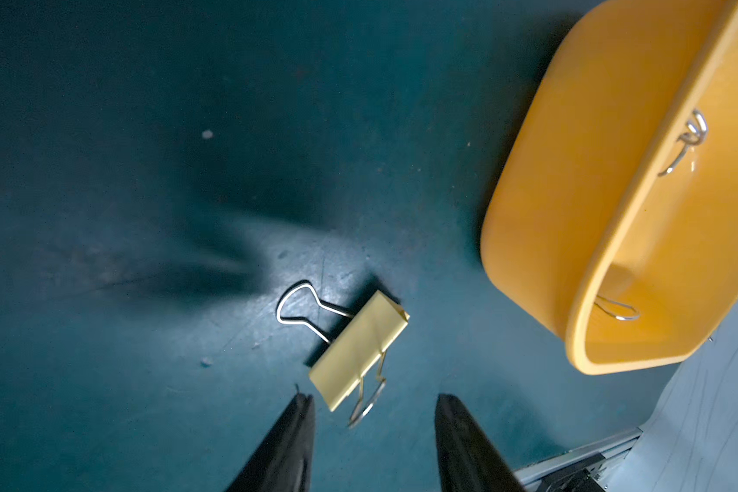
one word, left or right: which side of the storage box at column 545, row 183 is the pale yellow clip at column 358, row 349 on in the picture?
left
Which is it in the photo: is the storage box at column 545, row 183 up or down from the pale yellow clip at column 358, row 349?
up
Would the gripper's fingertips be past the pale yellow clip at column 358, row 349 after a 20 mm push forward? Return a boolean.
false
